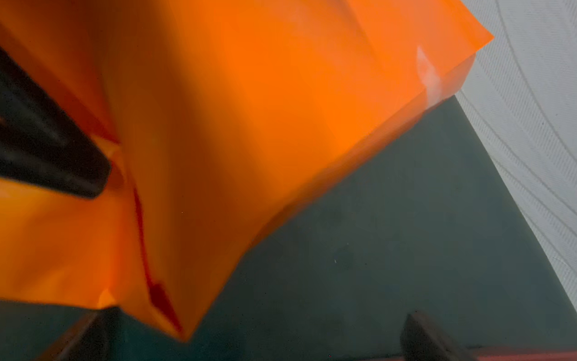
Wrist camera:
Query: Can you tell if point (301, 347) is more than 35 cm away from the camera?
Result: No.
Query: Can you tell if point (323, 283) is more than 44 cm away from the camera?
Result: No.
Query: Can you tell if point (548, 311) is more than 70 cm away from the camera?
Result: No.
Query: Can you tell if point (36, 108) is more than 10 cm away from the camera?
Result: No.
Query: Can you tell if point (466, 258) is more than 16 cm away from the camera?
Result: Yes.
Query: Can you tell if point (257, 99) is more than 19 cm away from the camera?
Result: No.
